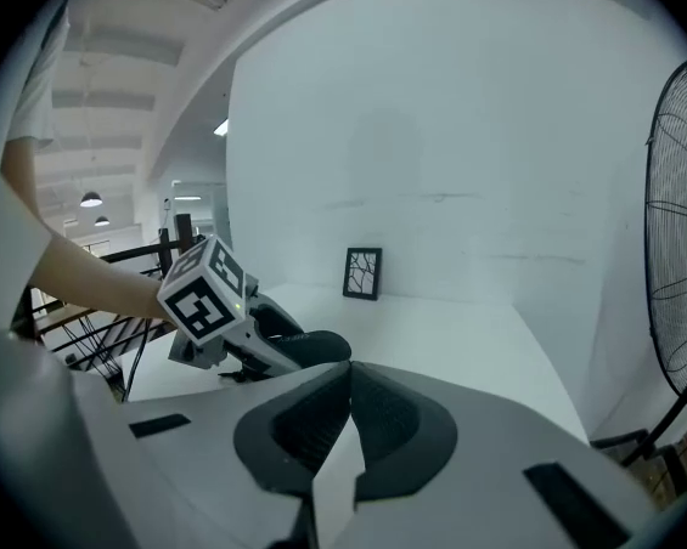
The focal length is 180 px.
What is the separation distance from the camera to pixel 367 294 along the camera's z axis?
535 millimetres

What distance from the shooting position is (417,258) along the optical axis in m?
0.486

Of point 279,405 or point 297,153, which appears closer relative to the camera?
point 279,405

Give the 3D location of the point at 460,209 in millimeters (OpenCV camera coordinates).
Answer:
(295, -166, 400)

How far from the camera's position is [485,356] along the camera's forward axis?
249mm

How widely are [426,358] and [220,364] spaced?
372mm

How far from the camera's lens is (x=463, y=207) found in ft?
1.294

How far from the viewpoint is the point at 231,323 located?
6.21 inches

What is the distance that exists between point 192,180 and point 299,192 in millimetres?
4535

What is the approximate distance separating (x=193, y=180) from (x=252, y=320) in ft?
16.254

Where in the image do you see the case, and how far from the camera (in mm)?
(313, 346), 256 mm

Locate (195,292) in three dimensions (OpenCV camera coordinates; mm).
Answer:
(-131, 16, 138)

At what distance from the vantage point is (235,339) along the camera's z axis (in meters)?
0.178

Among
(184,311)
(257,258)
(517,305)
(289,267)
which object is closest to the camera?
(184,311)

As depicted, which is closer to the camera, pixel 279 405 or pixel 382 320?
pixel 279 405

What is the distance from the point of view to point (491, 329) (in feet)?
1.027

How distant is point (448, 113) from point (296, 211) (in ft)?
1.900

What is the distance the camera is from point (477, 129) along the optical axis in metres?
0.321
